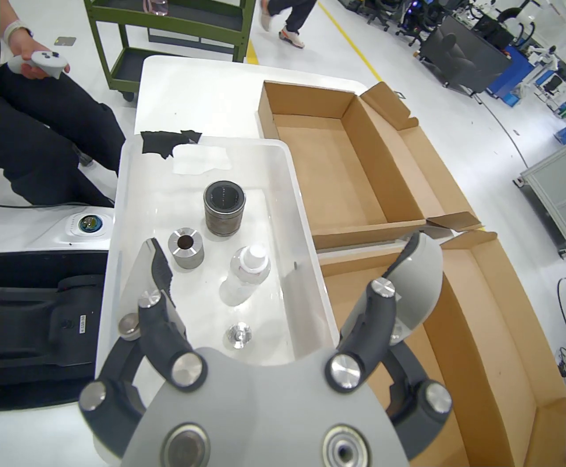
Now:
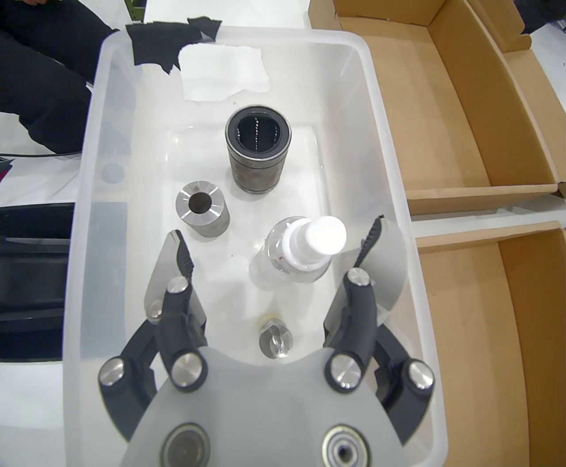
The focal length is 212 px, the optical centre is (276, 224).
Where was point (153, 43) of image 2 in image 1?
[157, 142]
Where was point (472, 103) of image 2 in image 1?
[371, 169]
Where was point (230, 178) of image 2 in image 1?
[204, 225]
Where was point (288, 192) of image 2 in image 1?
[246, 234]
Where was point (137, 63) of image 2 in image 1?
[144, 152]
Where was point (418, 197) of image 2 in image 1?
[323, 233]
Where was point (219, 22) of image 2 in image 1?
[200, 133]
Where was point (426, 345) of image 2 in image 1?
[328, 316]
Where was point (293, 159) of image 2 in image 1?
[250, 212]
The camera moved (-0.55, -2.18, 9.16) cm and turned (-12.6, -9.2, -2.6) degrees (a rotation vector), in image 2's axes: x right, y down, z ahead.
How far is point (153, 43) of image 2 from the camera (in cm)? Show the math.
In image 1: (157, 142)
Lens distortion: too large to triangulate
Depth by eye ≈ 14.7 cm
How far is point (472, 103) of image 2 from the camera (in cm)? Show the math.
In image 1: (371, 169)
Lens distortion: too large to triangulate
Depth by eye ≈ 26.1 cm
